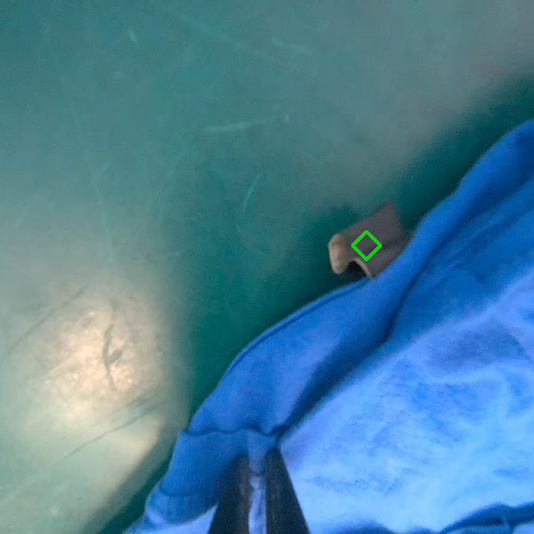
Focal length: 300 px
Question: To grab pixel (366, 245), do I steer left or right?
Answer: right

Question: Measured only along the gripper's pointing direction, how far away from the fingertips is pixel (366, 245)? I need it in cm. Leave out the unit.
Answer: 1.0

